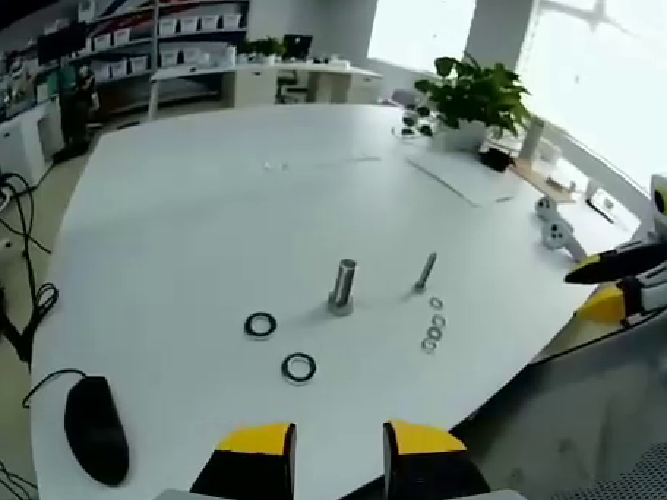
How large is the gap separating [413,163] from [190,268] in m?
0.623

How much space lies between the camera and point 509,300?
1.366 feet

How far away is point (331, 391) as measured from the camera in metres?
0.276

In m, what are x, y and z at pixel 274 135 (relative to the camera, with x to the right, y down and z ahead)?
(-0.166, -0.329, 0.830)

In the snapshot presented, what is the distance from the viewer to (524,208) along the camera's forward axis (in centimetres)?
71.4

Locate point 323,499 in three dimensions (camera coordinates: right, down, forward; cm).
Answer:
(-0.8, 20.1, 19.2)

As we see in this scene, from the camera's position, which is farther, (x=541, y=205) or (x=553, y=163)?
(x=553, y=163)

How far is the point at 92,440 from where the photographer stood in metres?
0.171

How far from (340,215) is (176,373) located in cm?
35.7

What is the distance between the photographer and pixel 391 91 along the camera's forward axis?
3.588 meters

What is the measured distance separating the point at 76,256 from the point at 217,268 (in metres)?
0.256

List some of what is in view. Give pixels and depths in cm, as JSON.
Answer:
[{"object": "thick stud", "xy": [343, 287], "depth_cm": 33.4}, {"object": "thin stud", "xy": [426, 274], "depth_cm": 38.5}, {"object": "white table", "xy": [214, 209], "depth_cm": 49.7}]

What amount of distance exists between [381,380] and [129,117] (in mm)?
5135

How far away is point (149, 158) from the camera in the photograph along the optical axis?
66.0cm

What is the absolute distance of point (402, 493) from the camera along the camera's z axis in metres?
0.056

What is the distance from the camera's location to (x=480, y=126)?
3.069ft

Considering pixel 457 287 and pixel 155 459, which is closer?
pixel 155 459

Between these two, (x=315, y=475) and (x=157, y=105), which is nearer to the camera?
(x=315, y=475)
